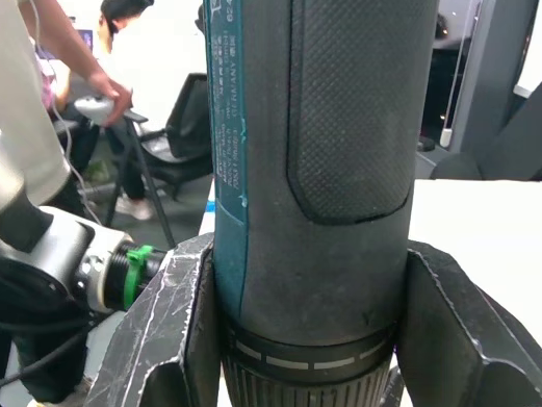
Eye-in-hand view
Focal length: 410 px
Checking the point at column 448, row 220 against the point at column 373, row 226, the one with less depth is the point at column 373, row 226.
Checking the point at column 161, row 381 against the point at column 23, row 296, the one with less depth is the point at column 161, row 381.
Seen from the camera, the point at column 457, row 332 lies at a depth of 6 cm.
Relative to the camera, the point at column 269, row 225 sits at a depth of 6 cm.
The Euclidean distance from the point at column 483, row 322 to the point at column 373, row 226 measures 2 cm.
